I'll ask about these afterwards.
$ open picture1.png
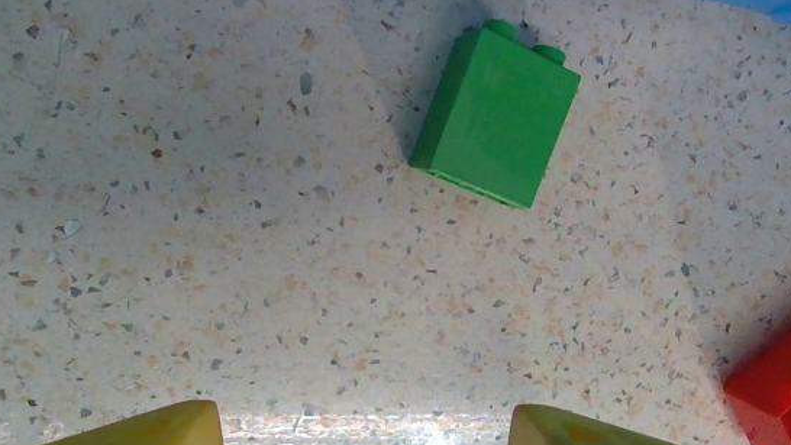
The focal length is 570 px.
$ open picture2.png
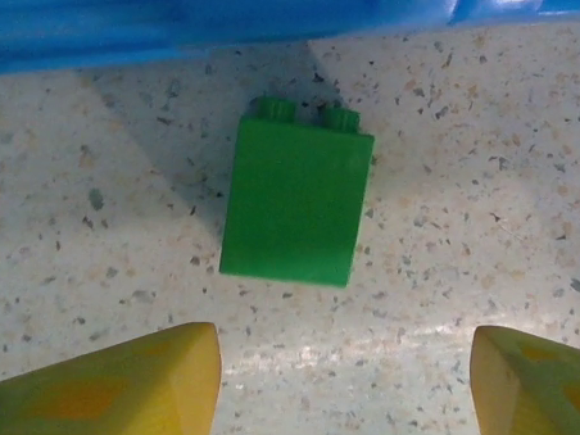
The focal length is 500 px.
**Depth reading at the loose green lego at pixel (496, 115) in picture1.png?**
143 millimeters

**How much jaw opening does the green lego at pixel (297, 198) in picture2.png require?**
31 millimeters

